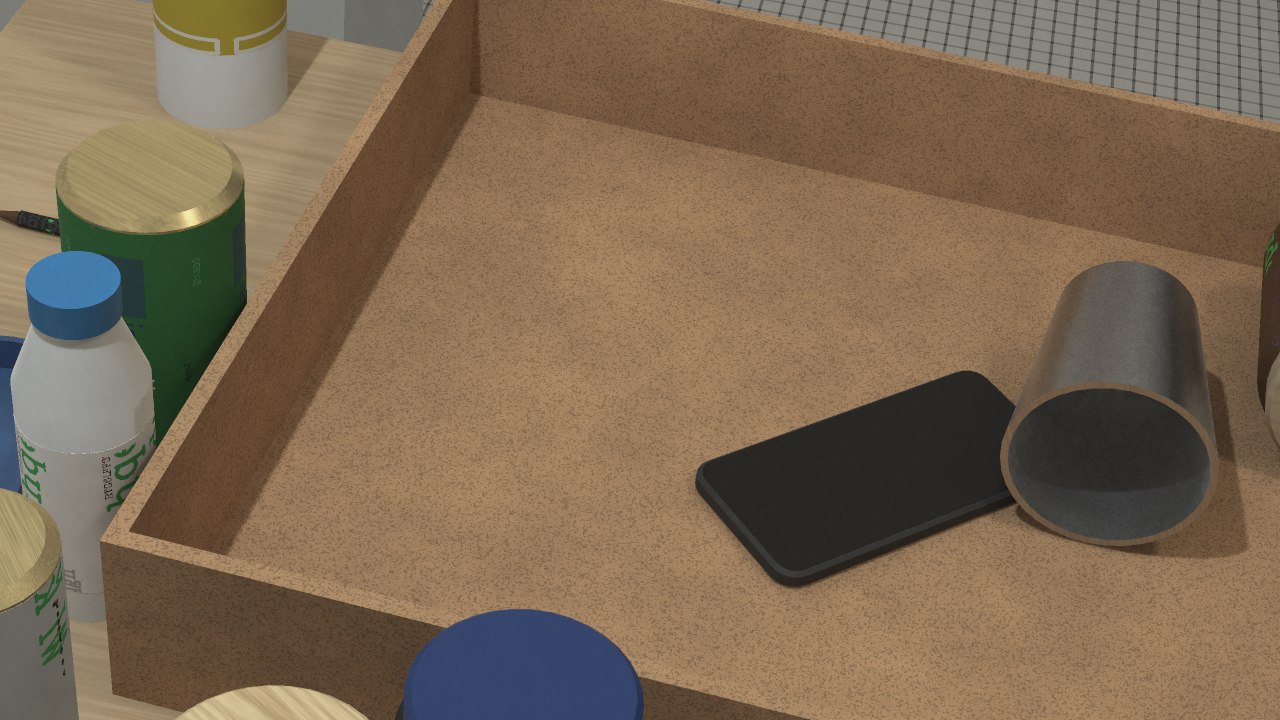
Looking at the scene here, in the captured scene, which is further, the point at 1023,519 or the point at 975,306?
the point at 975,306

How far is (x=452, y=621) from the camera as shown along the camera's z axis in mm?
716

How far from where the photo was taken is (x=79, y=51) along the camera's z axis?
107.0 centimetres

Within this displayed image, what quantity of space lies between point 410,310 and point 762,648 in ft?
0.743

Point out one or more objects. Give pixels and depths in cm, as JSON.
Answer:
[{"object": "cup", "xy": [1115, 436], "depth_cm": 90.7}]

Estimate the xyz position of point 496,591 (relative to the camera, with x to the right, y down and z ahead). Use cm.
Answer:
(-5.3, 8.5, 82.7)

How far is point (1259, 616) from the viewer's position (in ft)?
2.804

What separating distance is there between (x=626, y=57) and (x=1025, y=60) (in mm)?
1586

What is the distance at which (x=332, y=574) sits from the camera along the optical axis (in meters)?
0.825

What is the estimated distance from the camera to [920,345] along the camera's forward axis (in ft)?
3.145

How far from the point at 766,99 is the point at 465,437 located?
0.243 metres

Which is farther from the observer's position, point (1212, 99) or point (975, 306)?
point (1212, 99)

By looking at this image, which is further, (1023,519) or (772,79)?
(772,79)

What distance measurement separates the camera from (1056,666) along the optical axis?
2.707 feet

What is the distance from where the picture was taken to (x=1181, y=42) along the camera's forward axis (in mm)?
2609

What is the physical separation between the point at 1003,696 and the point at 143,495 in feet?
1.022

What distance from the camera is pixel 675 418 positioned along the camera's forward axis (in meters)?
0.908

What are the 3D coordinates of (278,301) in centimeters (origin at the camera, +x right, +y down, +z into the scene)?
(-13.5, -2.2, 84.0)
